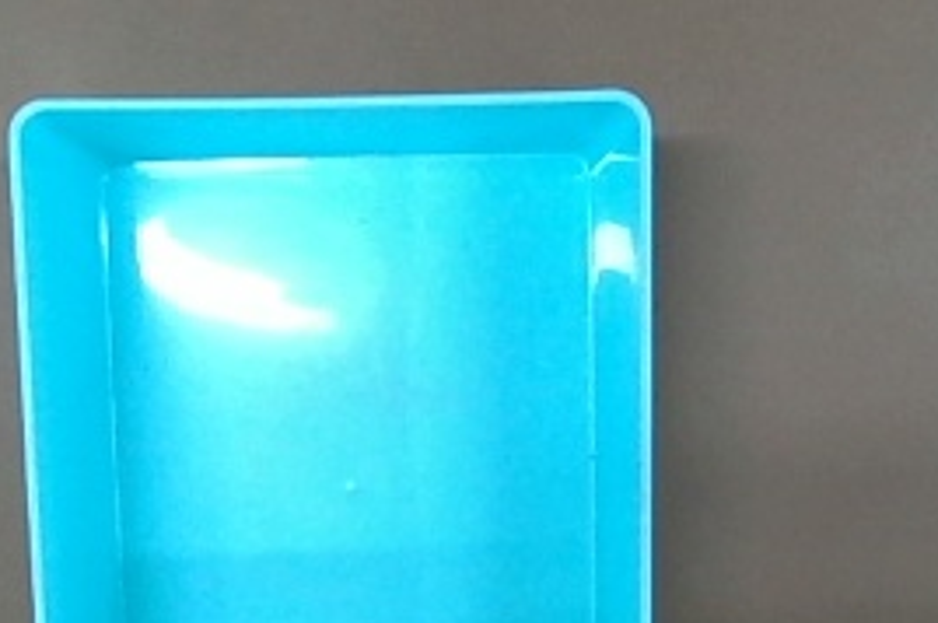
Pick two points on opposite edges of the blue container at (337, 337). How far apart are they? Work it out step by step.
True size ≈ 24.5 cm
Edges: (32, 510), (645, 498)
Size in the image = √((645 - 32)² + (510 - 498)²) = 613 px
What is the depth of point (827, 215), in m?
0.616
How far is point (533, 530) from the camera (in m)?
0.632
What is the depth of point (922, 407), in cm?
62.9
